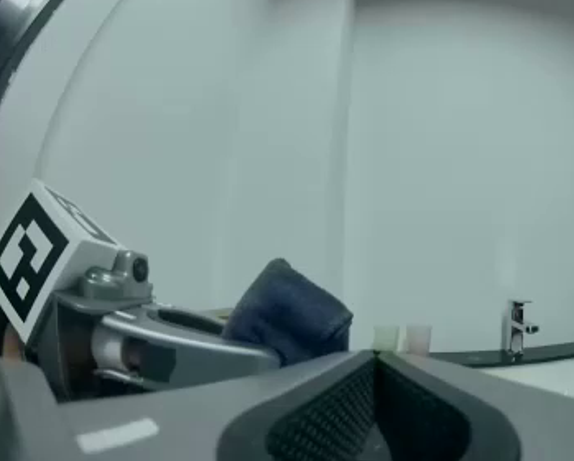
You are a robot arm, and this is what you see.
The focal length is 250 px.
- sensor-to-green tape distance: can't see any green tape
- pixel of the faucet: (517, 326)
